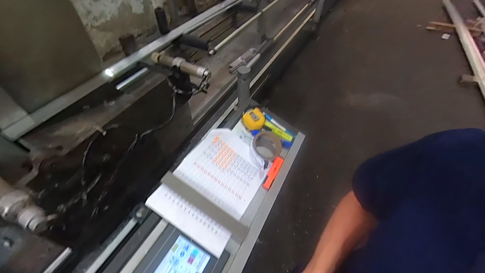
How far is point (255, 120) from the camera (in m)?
0.711
